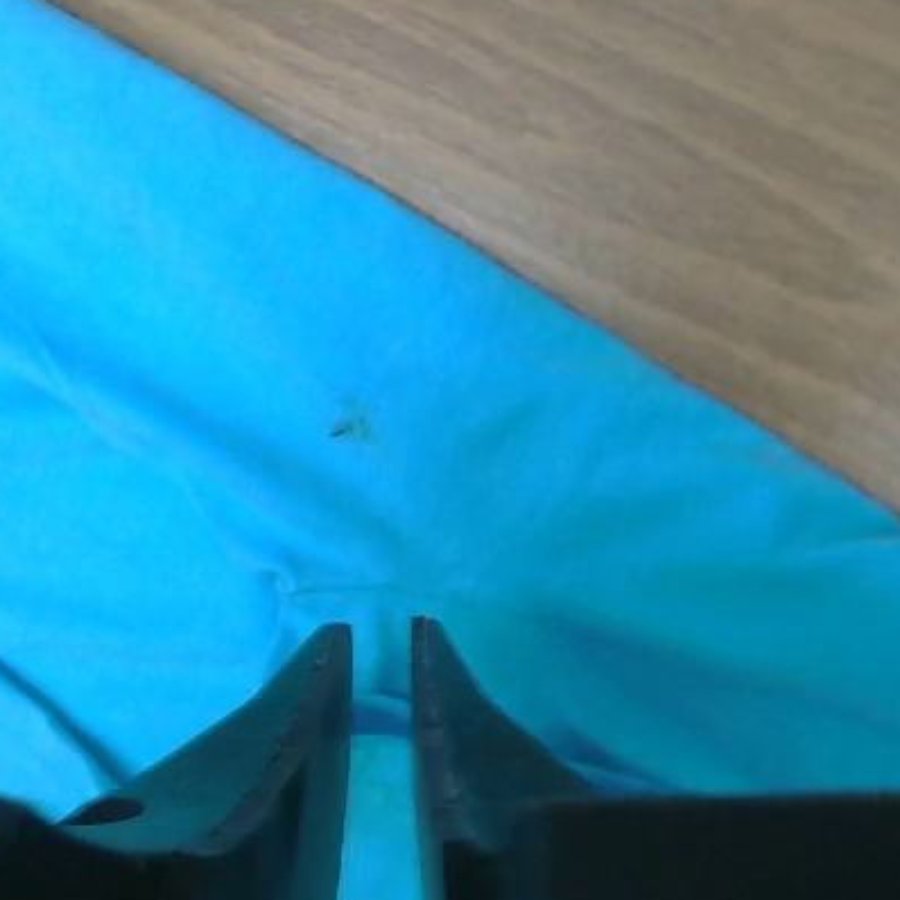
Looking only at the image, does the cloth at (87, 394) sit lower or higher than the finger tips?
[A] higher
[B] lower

A

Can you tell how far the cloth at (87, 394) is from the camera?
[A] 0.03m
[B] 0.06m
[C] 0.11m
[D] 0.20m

D

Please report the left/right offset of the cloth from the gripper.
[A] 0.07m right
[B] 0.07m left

B

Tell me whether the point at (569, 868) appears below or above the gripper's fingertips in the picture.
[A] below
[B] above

A

